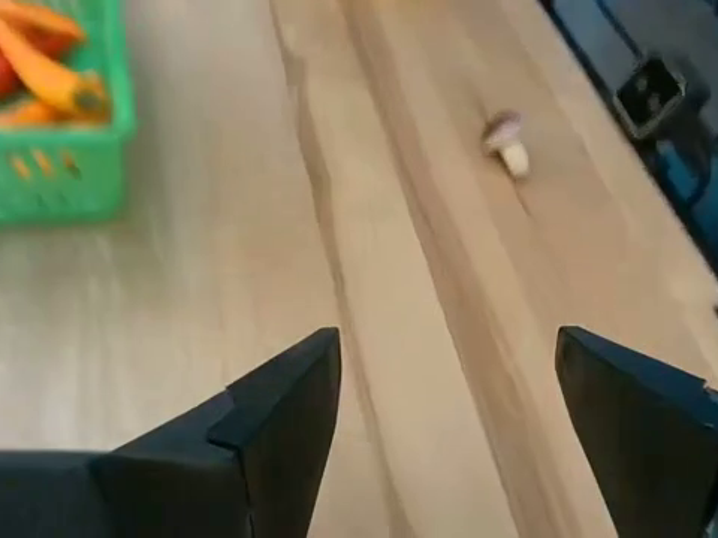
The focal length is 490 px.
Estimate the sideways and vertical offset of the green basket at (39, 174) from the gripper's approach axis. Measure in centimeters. left by 13.1, then up by 3.2
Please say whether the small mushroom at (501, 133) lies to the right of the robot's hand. Yes.
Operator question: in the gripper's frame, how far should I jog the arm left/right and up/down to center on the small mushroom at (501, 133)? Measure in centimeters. right by 4.3, then up by 3.7
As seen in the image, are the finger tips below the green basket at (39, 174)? Yes.
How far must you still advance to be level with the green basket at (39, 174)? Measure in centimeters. 6.3
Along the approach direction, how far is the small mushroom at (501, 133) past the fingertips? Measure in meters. 0.184
